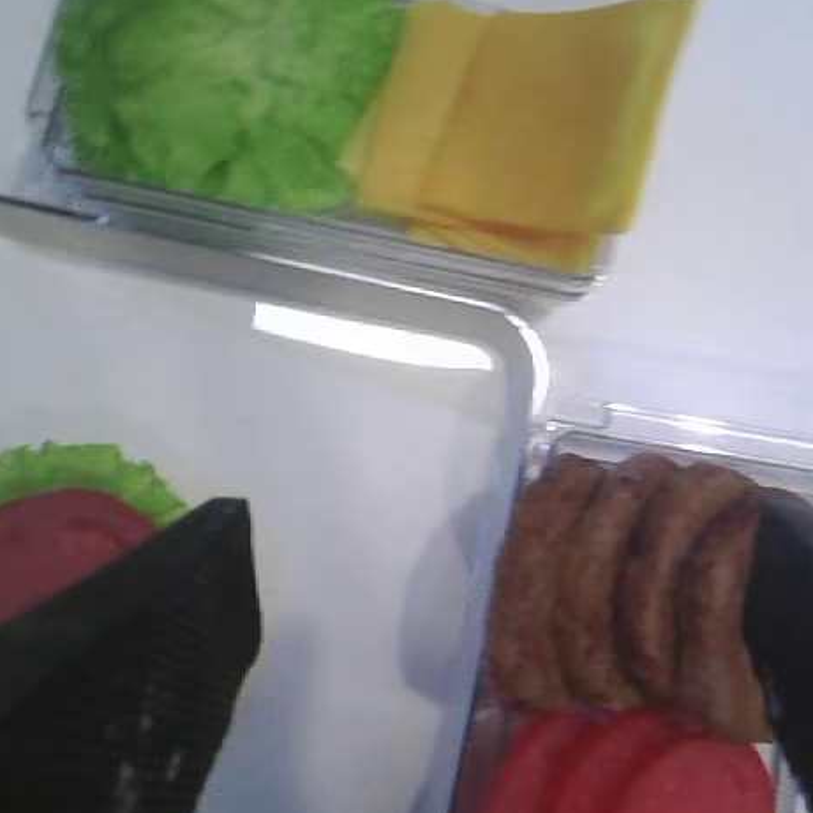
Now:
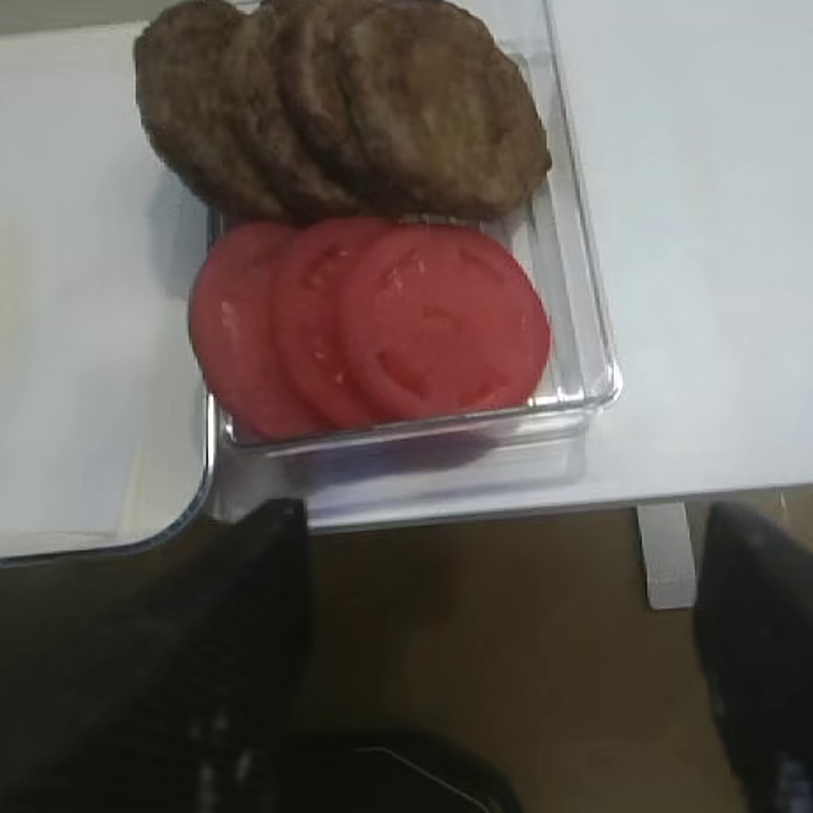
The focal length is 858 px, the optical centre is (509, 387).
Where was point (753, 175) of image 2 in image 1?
out of view
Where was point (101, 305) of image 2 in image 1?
[339, 672]
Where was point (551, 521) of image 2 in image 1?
hidden
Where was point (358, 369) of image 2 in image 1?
out of view
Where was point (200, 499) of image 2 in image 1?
out of view
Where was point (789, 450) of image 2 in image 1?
out of view
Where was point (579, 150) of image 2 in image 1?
out of view
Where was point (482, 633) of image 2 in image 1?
hidden
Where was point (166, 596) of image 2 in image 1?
on the gripper
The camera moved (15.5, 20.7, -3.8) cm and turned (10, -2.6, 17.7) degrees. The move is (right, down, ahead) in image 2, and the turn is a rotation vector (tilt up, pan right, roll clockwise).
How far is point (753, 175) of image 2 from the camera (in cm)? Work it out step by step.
Same point in image 1: out of view, so can't triangulate
Estimated depth ≈ 35.7 cm
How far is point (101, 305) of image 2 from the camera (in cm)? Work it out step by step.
Same point in image 1: (339, 672)
Lens distortion: small
With the camera's turn undone = (339, 672) rotated by (-10, 2.6, -17.7) degrees = (492, 882)
Parallax in y = 882 - 305 = 577 px
Pixels from centre = 882 - 387 = 495 px
Depth = (focal length · move down - pixels from centre · move ahead) / parallax = (858 · 20.7 - 495 · (-3.8)) / 577 = (17760.6 - (-1881)) / 577 = 19641.6 / 577 = 34.0 cm
